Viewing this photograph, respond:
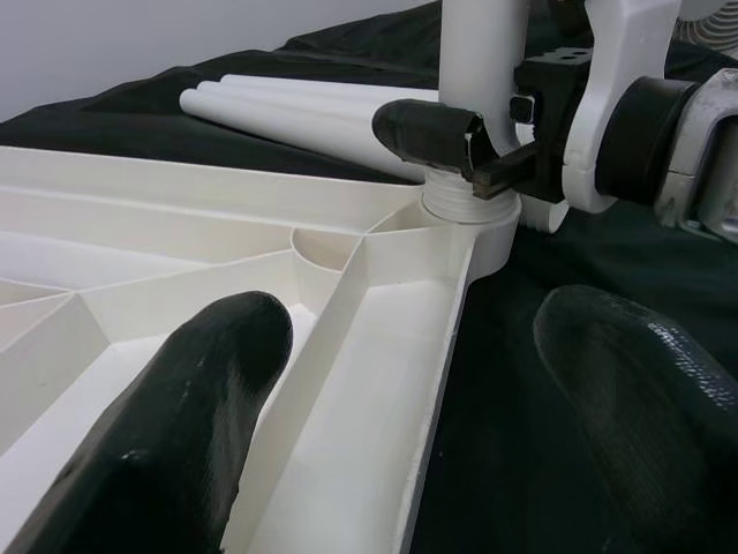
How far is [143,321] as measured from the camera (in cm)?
22.6

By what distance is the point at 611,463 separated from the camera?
7.7cm

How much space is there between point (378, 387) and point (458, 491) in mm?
52

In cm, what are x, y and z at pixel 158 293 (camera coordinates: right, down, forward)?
(-10.4, 0.9, 22.3)

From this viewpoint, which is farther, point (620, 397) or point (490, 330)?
point (490, 330)

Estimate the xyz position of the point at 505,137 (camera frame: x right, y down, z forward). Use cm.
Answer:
(6.2, -6.4, 21.9)

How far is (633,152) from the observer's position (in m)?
0.17

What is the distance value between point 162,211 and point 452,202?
17.4 centimetres

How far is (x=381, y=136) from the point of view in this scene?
9.43 inches

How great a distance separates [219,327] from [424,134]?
16.2cm

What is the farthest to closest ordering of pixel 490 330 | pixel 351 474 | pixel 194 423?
pixel 490 330 > pixel 351 474 > pixel 194 423

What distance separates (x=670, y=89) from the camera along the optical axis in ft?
0.55

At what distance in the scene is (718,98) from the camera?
155mm

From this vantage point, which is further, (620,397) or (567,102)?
(567,102)

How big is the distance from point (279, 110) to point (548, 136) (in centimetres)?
27.9

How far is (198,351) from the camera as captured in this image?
0.230 ft

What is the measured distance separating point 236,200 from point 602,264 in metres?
0.21

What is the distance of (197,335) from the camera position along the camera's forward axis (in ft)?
0.24

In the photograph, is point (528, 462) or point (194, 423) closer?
point (194, 423)

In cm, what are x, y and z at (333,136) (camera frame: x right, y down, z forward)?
(-3.1, -10.5, 35.9)

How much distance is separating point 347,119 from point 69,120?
0.923 feet

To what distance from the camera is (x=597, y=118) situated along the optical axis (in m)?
0.17

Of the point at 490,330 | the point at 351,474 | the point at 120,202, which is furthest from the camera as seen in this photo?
the point at 120,202
